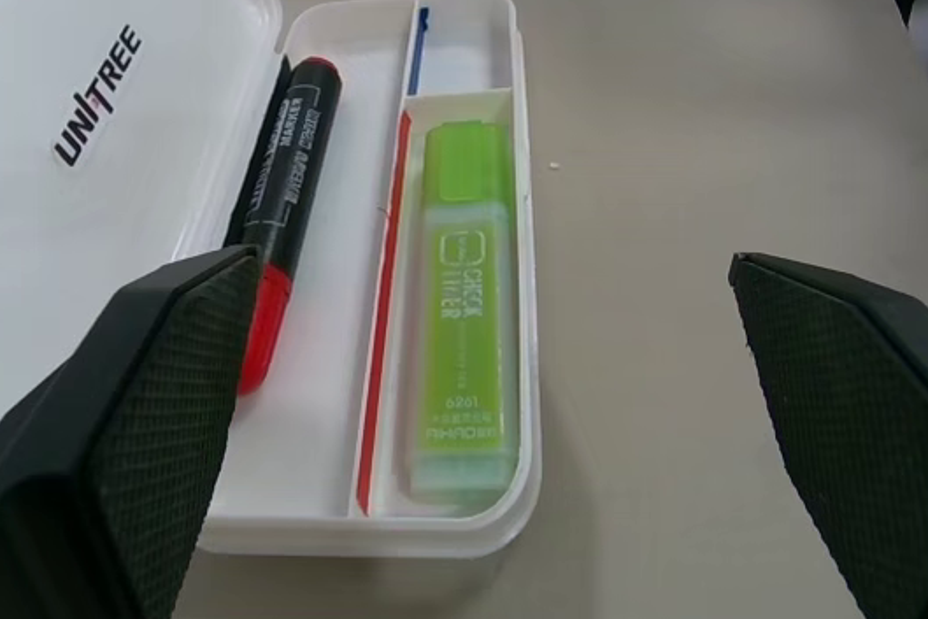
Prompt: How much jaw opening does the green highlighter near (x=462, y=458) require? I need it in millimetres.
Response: Best guess: 23 mm.

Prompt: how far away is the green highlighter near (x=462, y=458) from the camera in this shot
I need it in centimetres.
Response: 14.9 cm.

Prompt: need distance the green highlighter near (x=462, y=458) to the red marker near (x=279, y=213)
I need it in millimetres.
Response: roughly 84 mm

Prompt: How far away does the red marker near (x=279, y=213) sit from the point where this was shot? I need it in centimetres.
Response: It's about 19.0 cm away.

